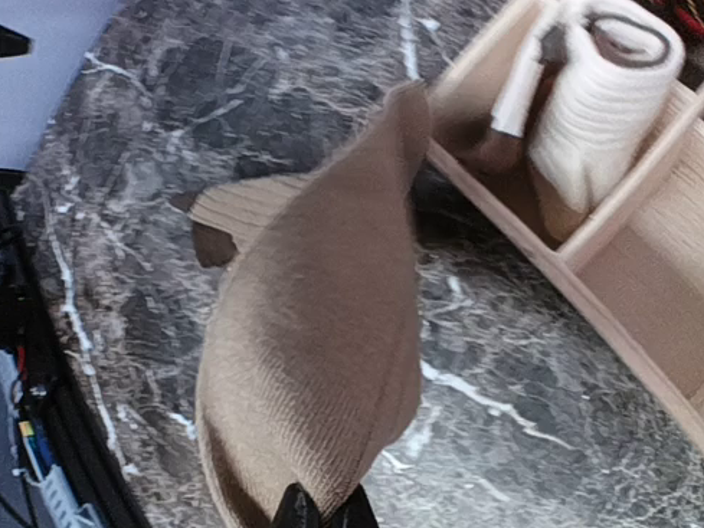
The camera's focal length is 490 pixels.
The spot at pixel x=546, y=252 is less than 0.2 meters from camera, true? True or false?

true

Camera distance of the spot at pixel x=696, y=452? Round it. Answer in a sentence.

The estimated depth of the spot at pixel x=696, y=452 from the camera is 0.16 meters.

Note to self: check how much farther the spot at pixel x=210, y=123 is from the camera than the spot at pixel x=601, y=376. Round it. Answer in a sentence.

The offset in depth of the spot at pixel x=210, y=123 relative to the spot at pixel x=601, y=376 is 0.15 meters.

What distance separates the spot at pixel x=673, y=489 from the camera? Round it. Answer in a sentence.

The spot at pixel x=673, y=489 appears at a camera distance of 0.16 meters.

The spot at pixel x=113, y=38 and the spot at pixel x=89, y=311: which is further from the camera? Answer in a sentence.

Comparing how far the spot at pixel x=113, y=38 and the spot at pixel x=89, y=311 are from the camera, the farther is the spot at pixel x=113, y=38.

